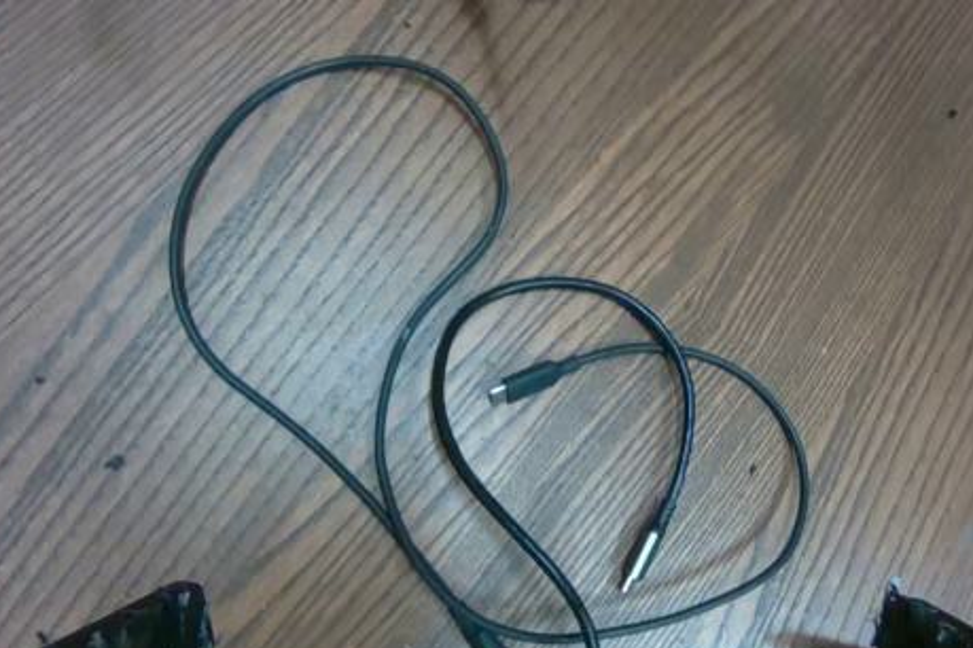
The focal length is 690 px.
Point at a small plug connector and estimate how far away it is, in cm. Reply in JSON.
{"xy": [535, 380], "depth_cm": 28.8}
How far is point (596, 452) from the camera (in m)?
0.298
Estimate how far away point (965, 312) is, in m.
0.357
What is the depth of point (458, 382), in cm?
28.6
